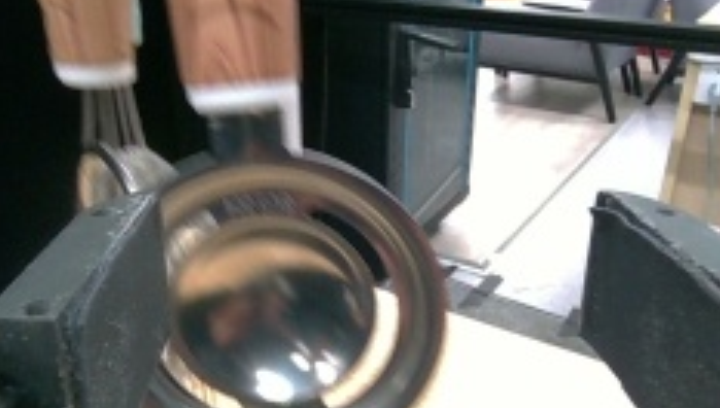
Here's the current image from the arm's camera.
- The point at 625,270 is how far from the camera in cm? Just the number.
= 9.3
- Where along the depth axis is the point at 103,57, counting from the camera in cm? Just the number.
= 14.1
- Calculate the distance from the point at 149,211 to the point at 625,270. (in cm) Just the number.
= 6.8
- What distance is the point at 563,199 from the camera at in cm? Just the number.
= 232.7
- Distance of the point at 418,196 from the lens in cm? Just the number.
= 202.1
- Determine whether the point at 471,88 is positioned farther from the camera than the point at 625,403. Reply YES or NO.
= YES
- Distance, the point at 471,88 to the point at 625,403 in cm? Just the number.
= 177.4
- What's the depth to the point at 149,211 in cm? Just the number.
= 9.7
